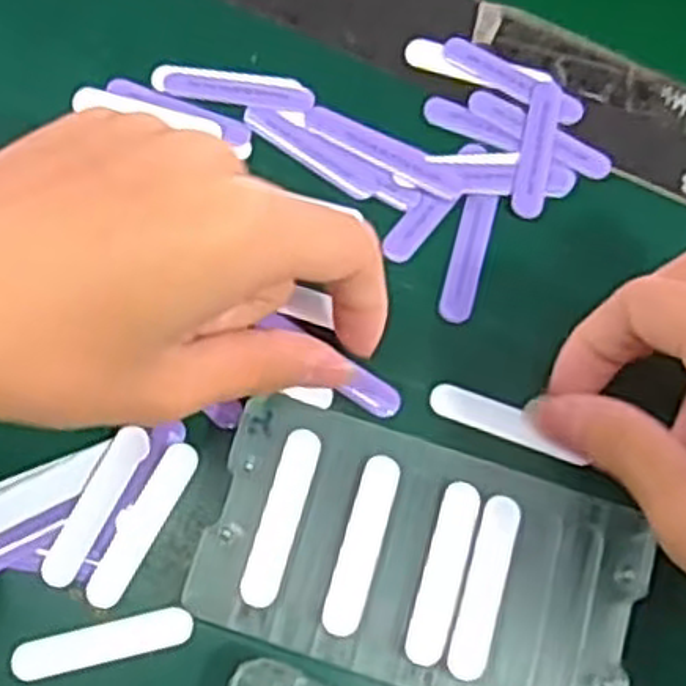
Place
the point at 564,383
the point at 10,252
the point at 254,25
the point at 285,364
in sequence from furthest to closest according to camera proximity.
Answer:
1. the point at 254,25
2. the point at 564,383
3. the point at 285,364
4. the point at 10,252

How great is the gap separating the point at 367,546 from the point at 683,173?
0.546ft

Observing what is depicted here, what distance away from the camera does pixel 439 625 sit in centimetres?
27.9

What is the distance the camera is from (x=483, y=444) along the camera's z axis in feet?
0.99

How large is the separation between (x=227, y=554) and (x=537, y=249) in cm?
14.0

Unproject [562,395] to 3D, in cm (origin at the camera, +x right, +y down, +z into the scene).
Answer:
(6.4, 1.5, 30.2)

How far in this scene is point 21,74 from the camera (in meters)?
0.32

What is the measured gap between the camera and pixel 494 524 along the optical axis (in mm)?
288

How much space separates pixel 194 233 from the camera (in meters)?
0.22

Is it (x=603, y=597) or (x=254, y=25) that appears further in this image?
(x=254, y=25)

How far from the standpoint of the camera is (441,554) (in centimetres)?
28.5

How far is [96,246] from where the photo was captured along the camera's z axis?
0.21 meters

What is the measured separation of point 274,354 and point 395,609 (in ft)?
0.26

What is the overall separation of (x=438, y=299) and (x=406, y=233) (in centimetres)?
2.4

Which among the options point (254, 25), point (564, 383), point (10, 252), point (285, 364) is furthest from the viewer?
point (254, 25)

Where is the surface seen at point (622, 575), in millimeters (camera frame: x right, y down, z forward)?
(78, 65, 290)

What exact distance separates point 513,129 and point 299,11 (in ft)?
0.28

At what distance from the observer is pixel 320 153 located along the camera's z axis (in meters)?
0.33

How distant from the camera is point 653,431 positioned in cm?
28.1

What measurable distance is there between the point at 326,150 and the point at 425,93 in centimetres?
4.1

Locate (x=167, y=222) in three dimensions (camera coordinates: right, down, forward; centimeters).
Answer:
(-4.0, -2.8, 22.0)

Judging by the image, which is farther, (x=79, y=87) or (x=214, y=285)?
(x=79, y=87)

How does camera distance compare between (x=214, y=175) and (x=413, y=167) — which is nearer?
(x=214, y=175)
